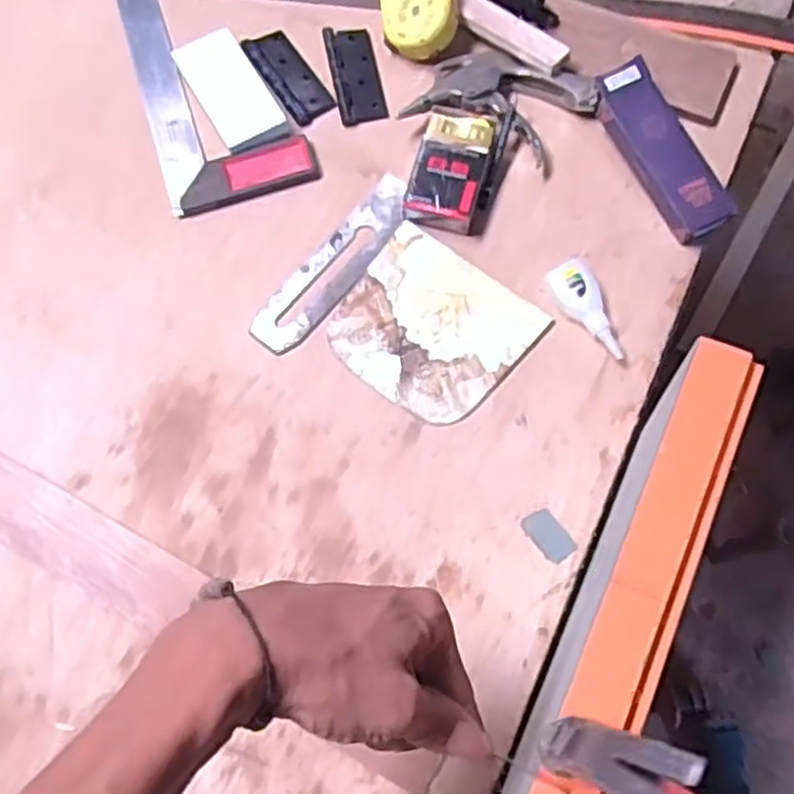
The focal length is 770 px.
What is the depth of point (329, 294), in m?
0.63
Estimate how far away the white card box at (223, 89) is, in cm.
68.1
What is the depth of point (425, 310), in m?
0.61
